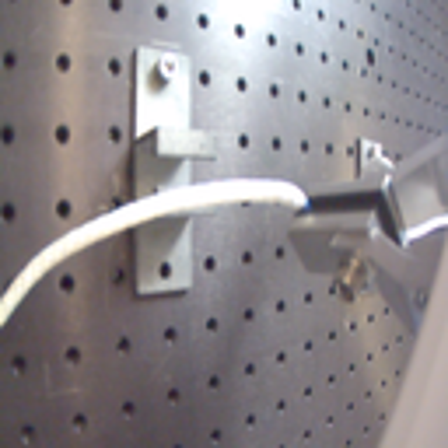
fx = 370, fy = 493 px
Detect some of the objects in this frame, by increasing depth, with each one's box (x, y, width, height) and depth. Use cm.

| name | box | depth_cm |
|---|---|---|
| metal bracket | [133, 49, 81, 245] | 14.5 |
| metal pegboard | [0, 0, 448, 448] | 21.0 |

